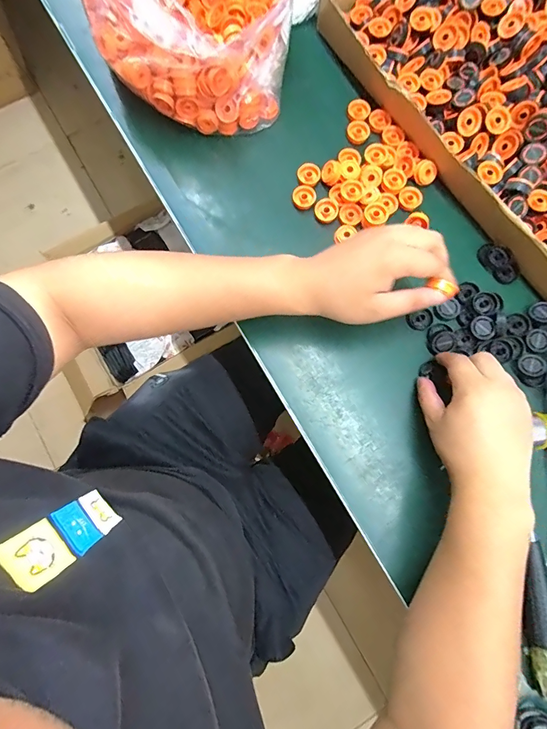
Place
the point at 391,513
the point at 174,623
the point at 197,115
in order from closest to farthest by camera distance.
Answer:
1. the point at 174,623
2. the point at 391,513
3. the point at 197,115

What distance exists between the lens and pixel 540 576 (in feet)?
1.167

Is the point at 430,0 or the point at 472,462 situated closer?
the point at 472,462

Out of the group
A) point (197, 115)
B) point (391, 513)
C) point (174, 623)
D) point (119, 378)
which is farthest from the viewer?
point (119, 378)

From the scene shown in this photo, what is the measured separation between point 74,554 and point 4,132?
5.383 feet

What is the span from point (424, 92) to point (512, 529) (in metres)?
0.456

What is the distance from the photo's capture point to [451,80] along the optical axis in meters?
0.433

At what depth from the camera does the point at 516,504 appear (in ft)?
0.978

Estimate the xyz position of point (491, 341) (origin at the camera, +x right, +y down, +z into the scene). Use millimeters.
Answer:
(228, -24, 399)

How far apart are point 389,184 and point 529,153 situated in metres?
0.144

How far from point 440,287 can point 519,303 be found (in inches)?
6.82

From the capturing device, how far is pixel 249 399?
865 millimetres

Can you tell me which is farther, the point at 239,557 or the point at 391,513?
the point at 239,557

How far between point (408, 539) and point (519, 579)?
0.098 m

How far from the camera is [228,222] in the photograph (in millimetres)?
434

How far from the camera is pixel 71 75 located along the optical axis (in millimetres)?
1333

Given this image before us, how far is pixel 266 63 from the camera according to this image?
41.3 cm

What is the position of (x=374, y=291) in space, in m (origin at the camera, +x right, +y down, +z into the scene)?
(0.085, -0.061, 0.321)

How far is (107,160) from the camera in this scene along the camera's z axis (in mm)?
1281

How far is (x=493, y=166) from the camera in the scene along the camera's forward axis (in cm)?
40.1

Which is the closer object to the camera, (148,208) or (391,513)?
(391,513)

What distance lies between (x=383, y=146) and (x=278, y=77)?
5.67 inches

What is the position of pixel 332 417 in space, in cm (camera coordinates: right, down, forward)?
(6.1, 5.5, 39.8)
